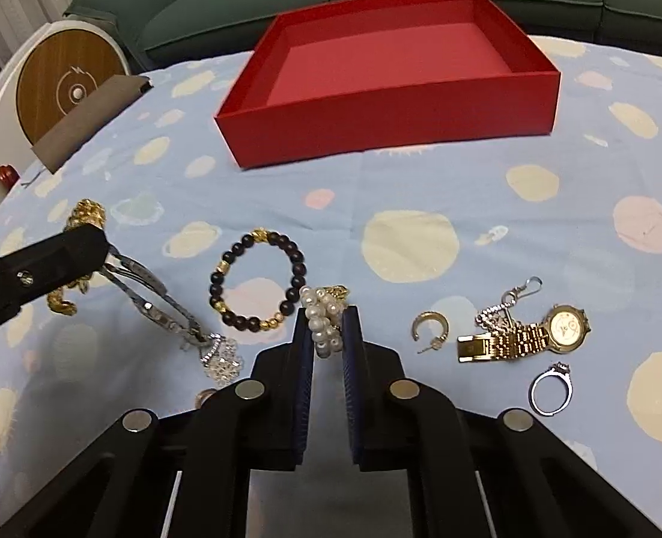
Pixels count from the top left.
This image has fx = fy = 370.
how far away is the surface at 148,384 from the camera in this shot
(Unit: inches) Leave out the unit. 7.3
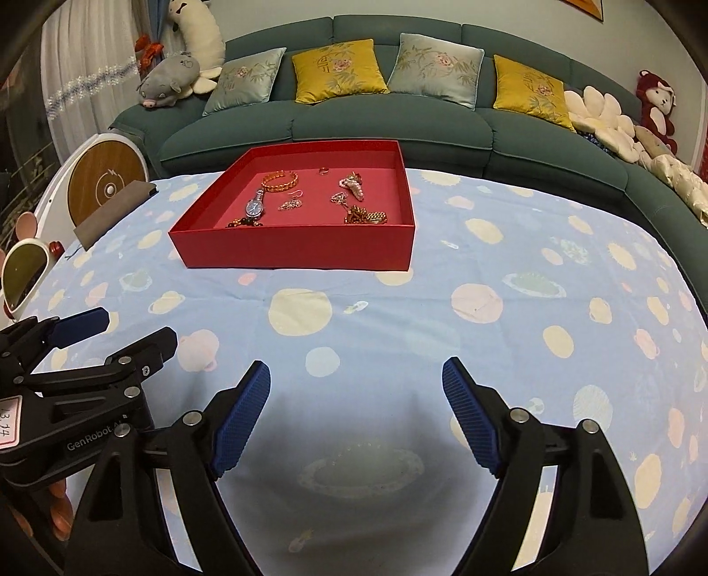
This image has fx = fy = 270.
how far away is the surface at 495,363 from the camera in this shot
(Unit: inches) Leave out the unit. 6.9
